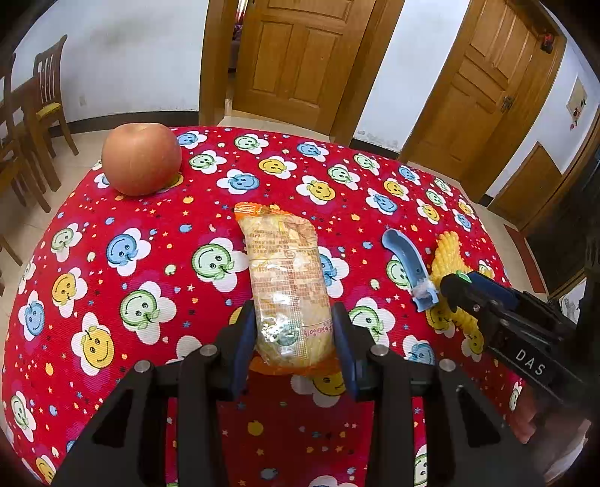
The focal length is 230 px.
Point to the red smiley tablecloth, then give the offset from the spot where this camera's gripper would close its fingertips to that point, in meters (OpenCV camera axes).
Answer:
(113, 300), offset (-0.119, -0.001, -0.019)

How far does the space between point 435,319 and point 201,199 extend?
21.6 cm

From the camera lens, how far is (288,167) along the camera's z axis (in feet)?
0.744

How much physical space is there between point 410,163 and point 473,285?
1.810m

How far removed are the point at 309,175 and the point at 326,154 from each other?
0.054 m

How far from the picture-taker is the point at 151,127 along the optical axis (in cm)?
14.6

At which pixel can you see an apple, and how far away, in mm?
(142, 159), 141 mm

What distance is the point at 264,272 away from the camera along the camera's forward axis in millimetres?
113

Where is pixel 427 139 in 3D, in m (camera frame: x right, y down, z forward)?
(1.010, -0.836, 1.431)

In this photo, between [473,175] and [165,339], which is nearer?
[165,339]

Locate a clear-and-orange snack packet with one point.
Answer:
(281, 259)

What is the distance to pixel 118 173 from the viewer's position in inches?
5.39

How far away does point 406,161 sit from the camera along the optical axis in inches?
55.04

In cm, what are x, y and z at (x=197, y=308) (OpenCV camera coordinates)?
(-6.0, 3.6, 12.6)

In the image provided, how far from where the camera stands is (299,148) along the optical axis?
0.832ft

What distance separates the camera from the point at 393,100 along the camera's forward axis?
1056 millimetres

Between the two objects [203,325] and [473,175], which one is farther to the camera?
[473,175]

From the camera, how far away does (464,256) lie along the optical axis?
0.212 meters

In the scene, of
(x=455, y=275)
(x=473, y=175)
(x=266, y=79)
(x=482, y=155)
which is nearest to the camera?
(x=455, y=275)

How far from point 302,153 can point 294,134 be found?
1323mm
